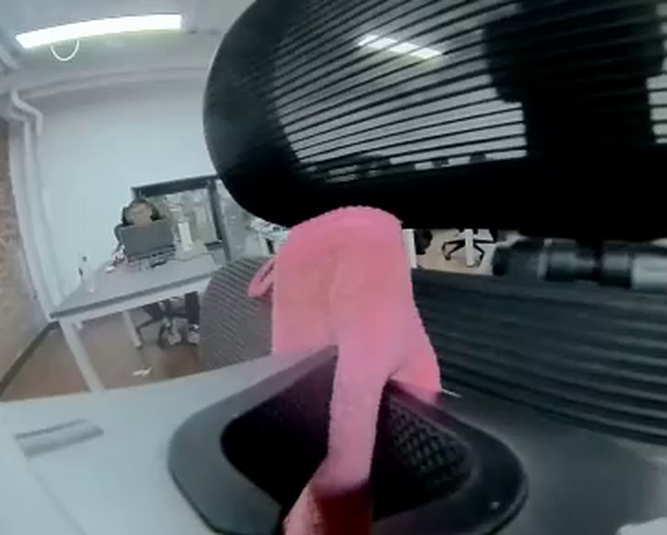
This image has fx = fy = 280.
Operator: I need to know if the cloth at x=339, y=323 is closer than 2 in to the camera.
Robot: Nope
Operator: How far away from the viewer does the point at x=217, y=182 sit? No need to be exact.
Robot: 127 in, roughly.
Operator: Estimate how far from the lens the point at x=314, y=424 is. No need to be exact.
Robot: 4 in, roughly.
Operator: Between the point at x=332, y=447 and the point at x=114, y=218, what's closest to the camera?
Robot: The point at x=332, y=447, I think.
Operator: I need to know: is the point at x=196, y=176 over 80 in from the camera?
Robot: Yep
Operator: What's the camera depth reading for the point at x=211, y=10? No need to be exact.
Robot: The camera is 75 in from the point at x=211, y=10.
